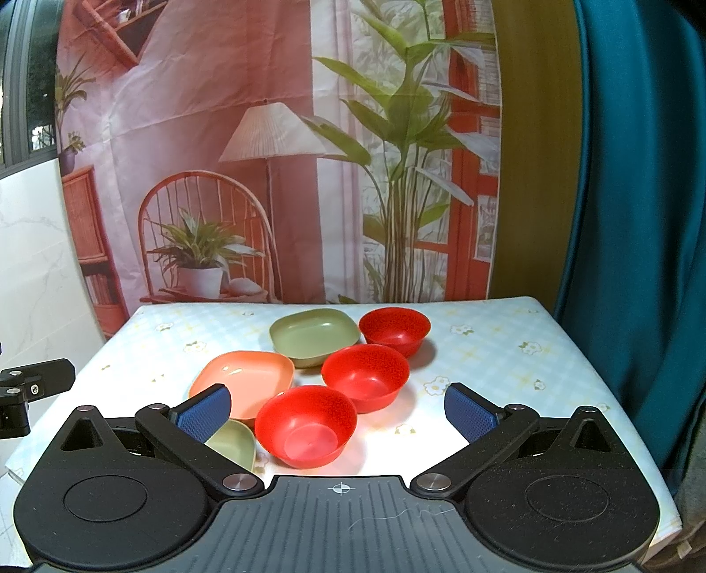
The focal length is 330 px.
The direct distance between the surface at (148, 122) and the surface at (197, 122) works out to 156 mm.
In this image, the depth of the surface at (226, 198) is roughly 708 mm.
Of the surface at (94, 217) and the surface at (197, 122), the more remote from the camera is the surface at (94, 217).
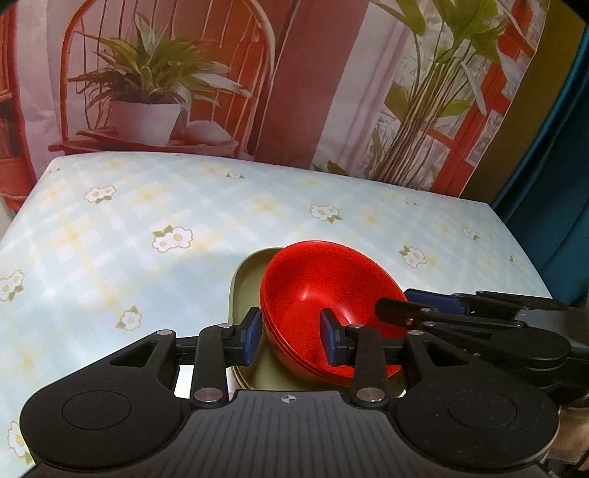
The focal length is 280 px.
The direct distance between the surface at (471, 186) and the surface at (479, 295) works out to 539 mm.
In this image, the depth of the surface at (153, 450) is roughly 38 mm.
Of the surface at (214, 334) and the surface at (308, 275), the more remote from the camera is the surface at (308, 275).
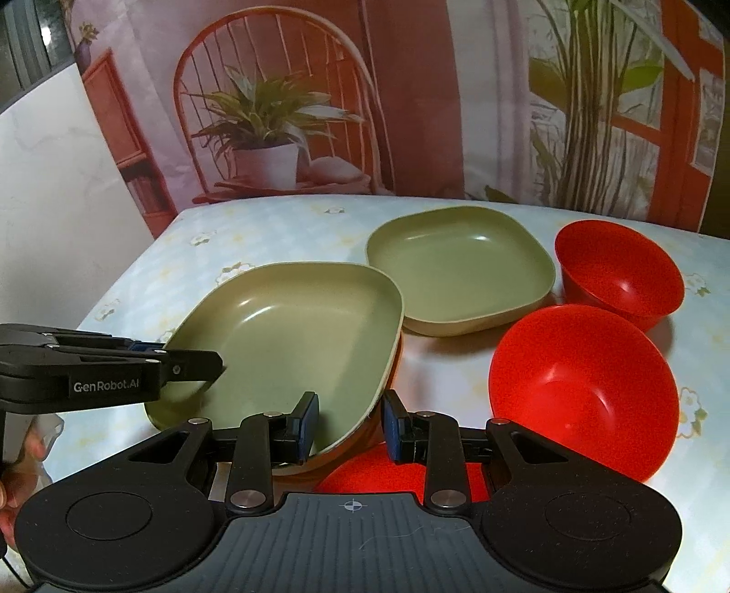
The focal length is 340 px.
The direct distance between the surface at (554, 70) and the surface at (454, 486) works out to 453 mm.
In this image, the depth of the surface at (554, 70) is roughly 271 mm.
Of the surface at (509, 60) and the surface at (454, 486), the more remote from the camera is the surface at (509, 60).
